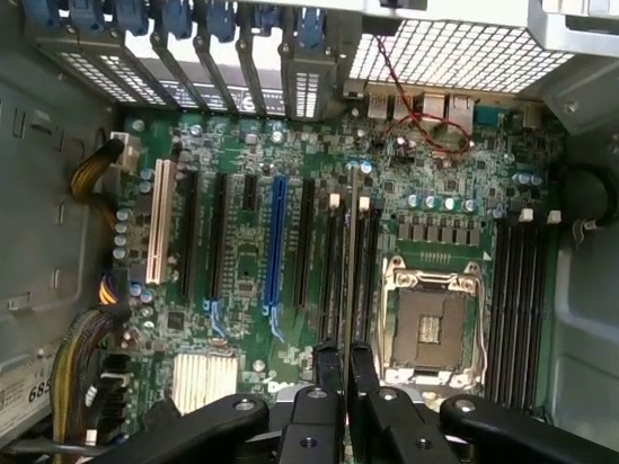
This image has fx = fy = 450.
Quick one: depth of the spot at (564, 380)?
12.1 inches.

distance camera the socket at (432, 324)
12.7 inches.

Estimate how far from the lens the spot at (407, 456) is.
3.2 inches.

